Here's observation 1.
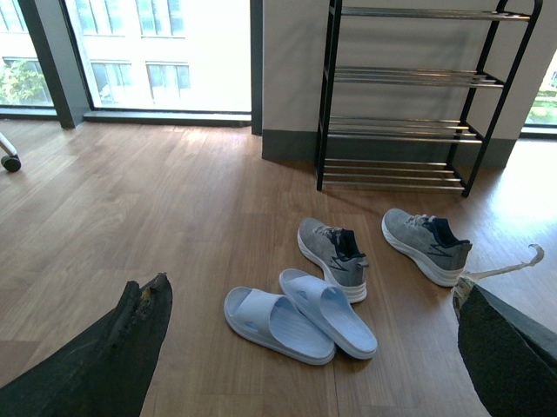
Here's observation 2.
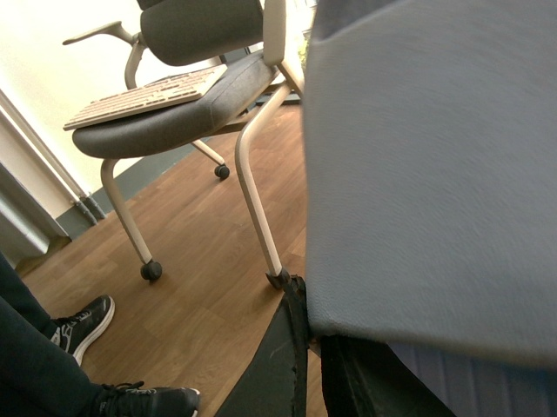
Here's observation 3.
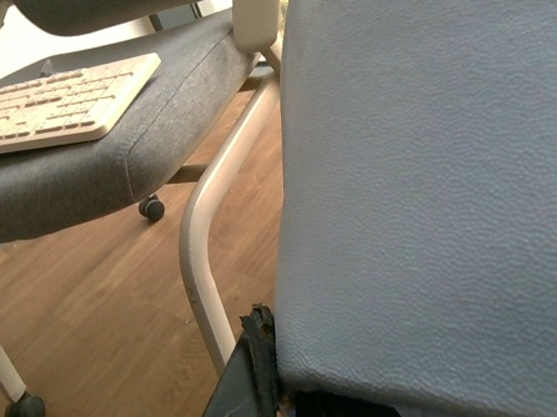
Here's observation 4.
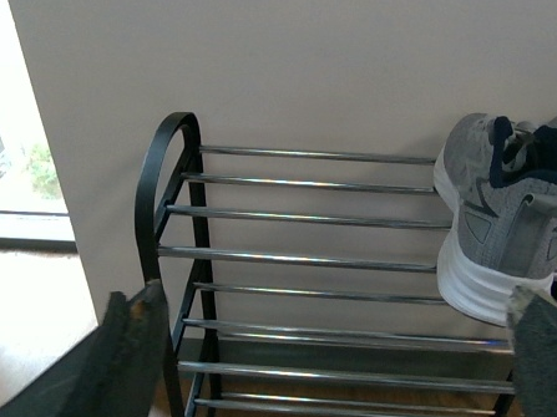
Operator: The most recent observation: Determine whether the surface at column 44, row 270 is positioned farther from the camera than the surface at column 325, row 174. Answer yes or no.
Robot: Yes
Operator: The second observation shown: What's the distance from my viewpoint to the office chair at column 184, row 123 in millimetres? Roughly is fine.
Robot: 640
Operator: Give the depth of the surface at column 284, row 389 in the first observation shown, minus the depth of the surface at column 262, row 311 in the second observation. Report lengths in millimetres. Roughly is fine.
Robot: -241
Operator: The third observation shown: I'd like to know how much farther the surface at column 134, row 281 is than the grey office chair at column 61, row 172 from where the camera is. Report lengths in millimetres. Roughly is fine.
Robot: 673
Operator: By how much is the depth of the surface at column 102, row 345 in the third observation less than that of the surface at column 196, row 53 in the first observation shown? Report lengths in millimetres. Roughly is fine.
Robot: 820
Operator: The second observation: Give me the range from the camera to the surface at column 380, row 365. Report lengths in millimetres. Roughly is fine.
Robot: 65
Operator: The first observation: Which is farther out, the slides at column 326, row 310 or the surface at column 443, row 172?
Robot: surface at column 443, row 172
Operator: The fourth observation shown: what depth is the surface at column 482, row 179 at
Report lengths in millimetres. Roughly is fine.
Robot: 329
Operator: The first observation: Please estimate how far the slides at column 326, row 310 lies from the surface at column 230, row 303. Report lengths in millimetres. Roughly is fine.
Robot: 188
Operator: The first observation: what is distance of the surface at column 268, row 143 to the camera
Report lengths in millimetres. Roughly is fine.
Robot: 1290
